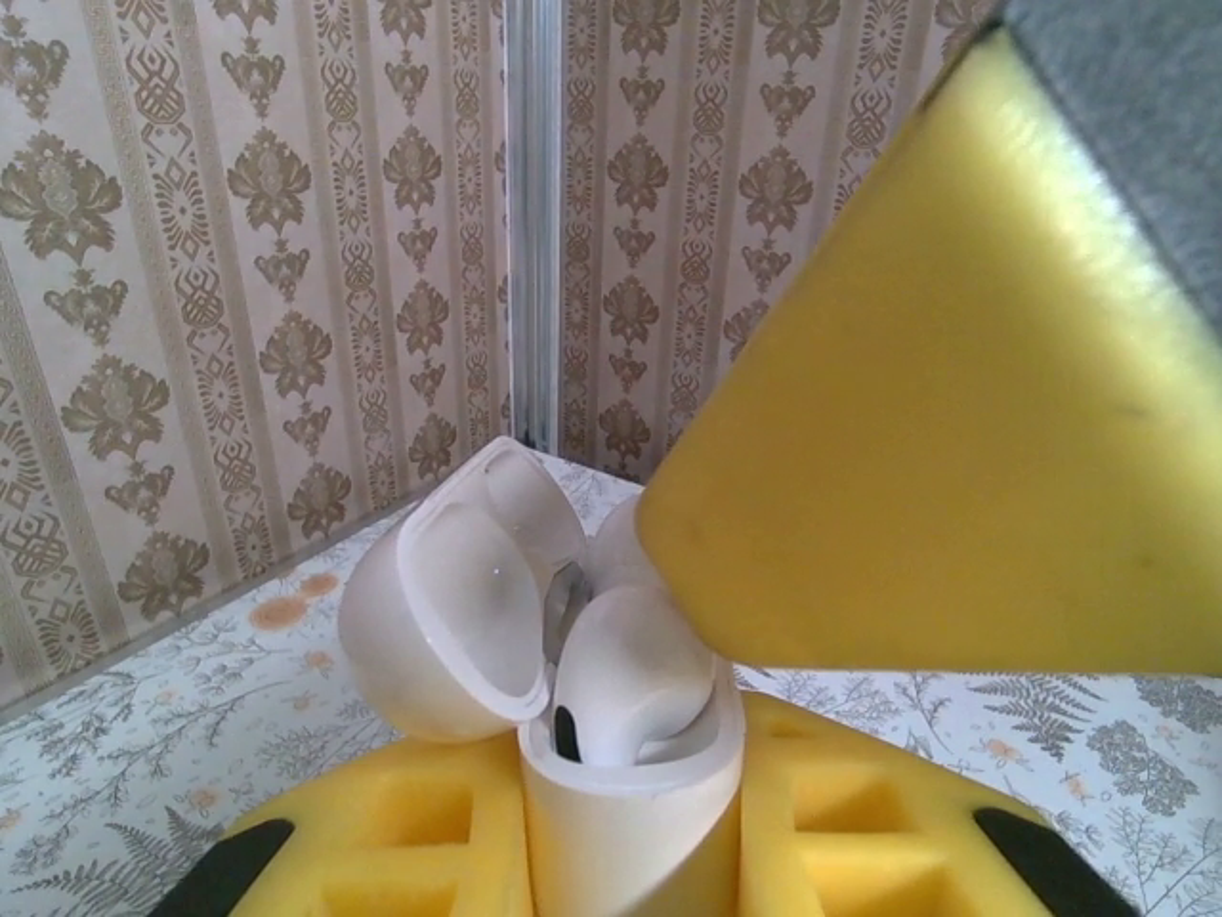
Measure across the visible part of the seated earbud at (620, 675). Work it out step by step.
Physical size ~ 1.4 cm
Edges: (558, 669), (710, 686)
Size in the image = sqrt((710 - 558)**2 + (686 - 669)**2) = 153 px
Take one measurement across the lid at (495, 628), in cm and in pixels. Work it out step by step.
Physical size ~ 2.1 cm
Edges: (401, 522), (547, 686)
Size in the image = sqrt((547 - 401)**2 + (686 - 522)**2) = 220 px
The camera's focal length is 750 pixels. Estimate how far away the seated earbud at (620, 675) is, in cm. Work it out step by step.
Depth = focal length * physical size / size in the image = 750 * 1.4 / 153 = 6.9 cm
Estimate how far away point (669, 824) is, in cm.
6.0
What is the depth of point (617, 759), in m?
0.07
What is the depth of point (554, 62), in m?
0.71
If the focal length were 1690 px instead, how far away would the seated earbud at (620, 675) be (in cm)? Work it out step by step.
Depth = focal length * physical size / size in the image = 1690 * 1.4 / 153 = 15.5 cm
